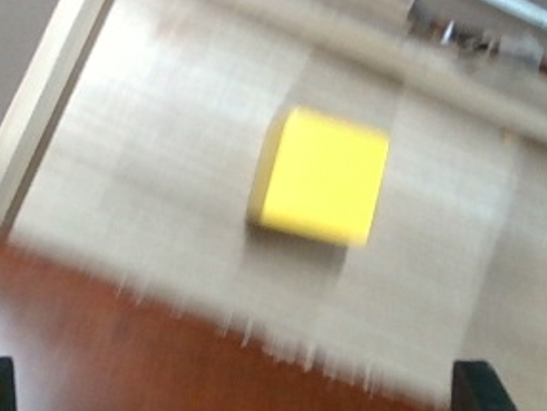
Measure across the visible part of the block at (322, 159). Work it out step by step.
True size ≈ 5.6 cm
Edge pixels: (304, 235), (334, 116)
Size in pixels = √((334 - 304)² + (235 - 116)²) = 123 px
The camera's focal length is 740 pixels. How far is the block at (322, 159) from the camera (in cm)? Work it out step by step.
Distance from the camera = focal length · true size / size in pixels = 740 · 5.6 / 123 = 33.7 cm
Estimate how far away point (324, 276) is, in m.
0.394
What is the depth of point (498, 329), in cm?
40.7
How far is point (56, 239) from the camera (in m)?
0.375
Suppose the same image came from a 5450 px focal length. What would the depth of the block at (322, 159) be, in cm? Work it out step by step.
Distance from the camera = focal length · true size / size in pixels = 5450 · 5.6 / 123 = 248.1 cm
